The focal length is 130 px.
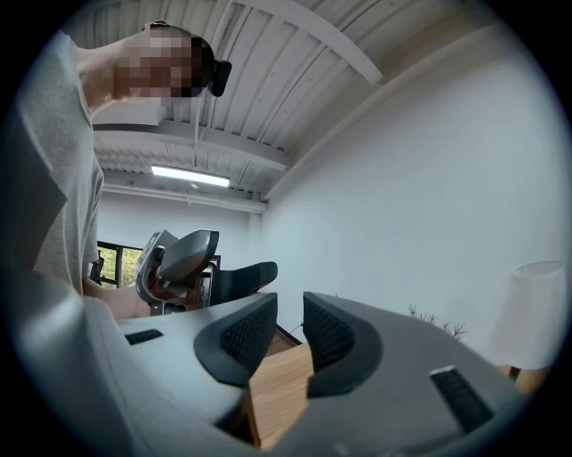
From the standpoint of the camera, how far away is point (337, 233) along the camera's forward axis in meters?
1.34

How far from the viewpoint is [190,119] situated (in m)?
1.39

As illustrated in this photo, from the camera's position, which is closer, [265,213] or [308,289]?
[308,289]

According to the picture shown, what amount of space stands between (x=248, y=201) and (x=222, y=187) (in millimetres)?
812

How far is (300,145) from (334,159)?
0.66 meters

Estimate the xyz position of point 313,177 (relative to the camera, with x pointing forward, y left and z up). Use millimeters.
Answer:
(1754, -367, 676)

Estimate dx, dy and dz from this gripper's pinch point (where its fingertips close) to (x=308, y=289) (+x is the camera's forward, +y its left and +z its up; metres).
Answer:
(1.522, -0.296, -0.759)

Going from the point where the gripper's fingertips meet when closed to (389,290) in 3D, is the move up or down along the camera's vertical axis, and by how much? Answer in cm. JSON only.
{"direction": "down", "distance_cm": 42.9}

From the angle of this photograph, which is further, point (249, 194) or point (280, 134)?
point (249, 194)

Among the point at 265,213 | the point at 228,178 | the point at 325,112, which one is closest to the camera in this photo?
the point at 325,112

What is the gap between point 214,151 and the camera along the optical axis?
171.0 centimetres

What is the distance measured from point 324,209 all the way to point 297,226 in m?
0.57

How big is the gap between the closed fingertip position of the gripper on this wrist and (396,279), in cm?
110.2

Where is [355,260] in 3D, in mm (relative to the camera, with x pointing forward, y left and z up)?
(1115, -619, -301)

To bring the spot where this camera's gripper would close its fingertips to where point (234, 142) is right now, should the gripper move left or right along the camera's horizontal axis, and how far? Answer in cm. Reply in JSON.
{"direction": "left", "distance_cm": 75.6}

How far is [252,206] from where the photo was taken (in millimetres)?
3036

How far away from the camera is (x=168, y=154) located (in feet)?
6.12

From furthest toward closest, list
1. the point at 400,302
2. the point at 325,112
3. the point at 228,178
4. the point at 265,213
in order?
the point at 265,213, the point at 228,178, the point at 325,112, the point at 400,302

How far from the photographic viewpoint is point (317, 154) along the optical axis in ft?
5.61

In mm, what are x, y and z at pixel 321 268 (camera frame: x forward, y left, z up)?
(1488, -403, -479)

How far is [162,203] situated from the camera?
267.6 cm

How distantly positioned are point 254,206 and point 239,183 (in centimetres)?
67.4

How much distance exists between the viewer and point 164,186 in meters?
2.64

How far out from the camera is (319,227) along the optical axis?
159.3cm

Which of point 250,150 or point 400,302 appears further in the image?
point 250,150

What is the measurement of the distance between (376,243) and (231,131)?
92.02 inches

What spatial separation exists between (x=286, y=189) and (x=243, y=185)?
4.326ft
